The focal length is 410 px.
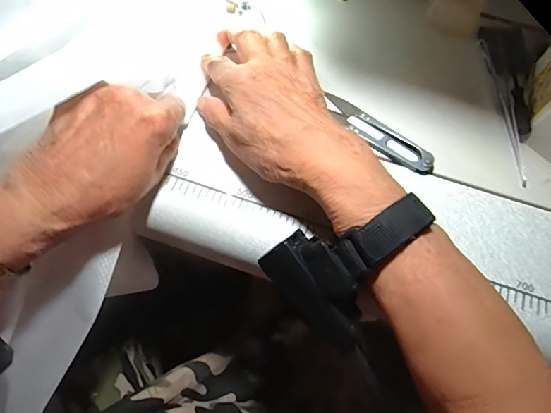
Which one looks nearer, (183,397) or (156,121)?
(156,121)

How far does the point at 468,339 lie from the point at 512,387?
0.094 ft

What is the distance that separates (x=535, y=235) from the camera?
28.8 cm

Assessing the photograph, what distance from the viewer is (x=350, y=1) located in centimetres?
37.1

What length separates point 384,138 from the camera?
1.031 feet

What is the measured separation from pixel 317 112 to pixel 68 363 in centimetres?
23.2

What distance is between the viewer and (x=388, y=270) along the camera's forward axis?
228 mm

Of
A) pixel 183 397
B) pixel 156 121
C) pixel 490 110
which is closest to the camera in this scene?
pixel 156 121

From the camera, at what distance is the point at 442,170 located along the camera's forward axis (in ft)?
1.007

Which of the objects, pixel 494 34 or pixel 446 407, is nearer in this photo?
pixel 446 407

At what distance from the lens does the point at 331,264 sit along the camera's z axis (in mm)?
232

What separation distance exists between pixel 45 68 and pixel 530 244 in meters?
0.366

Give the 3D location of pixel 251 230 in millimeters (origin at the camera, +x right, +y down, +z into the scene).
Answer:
(-17, 16, 286)

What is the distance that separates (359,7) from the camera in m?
0.369

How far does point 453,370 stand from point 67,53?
13.18 inches

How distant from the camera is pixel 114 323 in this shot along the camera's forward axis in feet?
1.613

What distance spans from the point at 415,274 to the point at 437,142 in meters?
0.138

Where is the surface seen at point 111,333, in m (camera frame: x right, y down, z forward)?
(-0.193, 0.149, 0.484)

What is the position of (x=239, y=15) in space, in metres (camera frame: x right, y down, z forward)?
(-0.031, -0.166, 0.355)

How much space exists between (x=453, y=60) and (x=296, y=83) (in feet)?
0.506

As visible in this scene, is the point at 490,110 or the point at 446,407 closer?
the point at 446,407

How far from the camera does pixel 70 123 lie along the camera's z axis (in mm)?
236

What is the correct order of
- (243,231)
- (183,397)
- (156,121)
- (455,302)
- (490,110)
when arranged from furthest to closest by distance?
1. (183,397)
2. (490,110)
3. (243,231)
4. (156,121)
5. (455,302)
